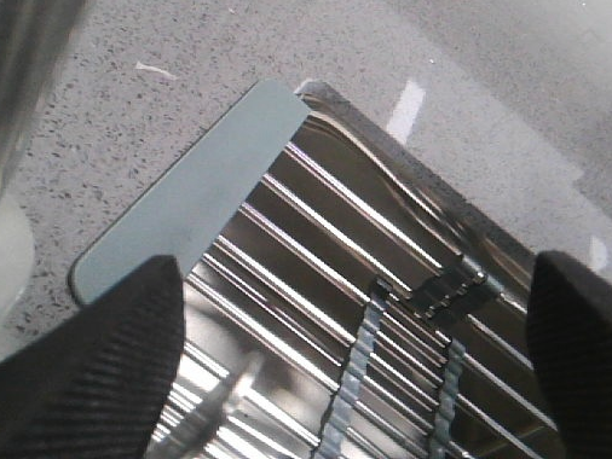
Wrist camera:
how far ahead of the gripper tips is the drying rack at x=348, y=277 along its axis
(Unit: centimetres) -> Approximately 24.4 cm
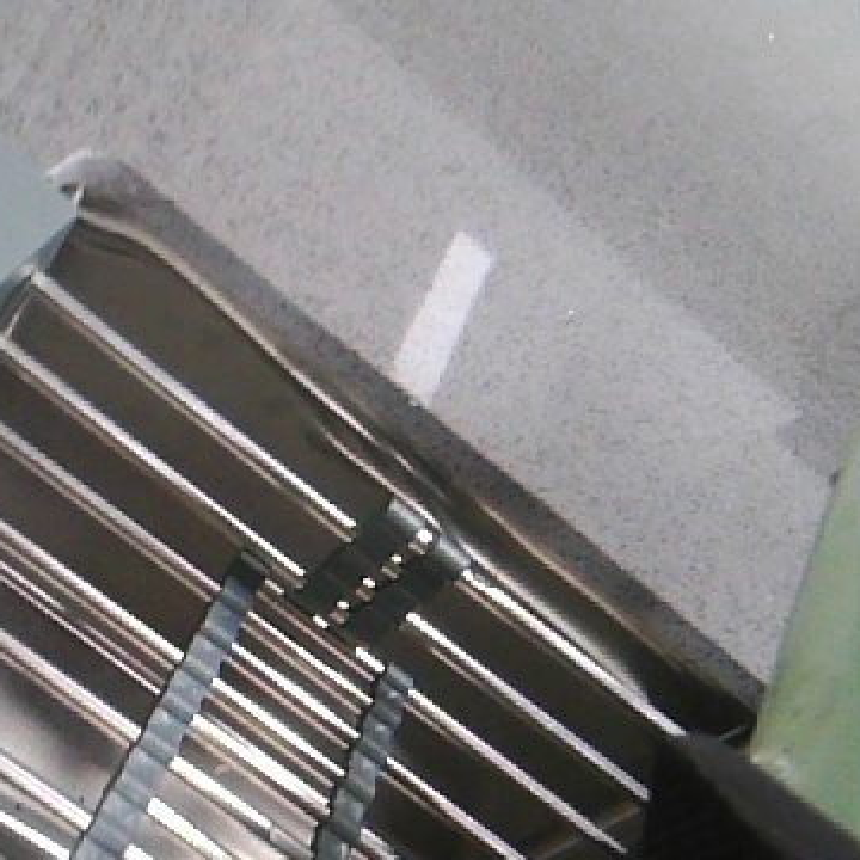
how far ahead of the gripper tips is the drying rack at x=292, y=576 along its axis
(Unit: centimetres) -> Approximately 30.3 cm
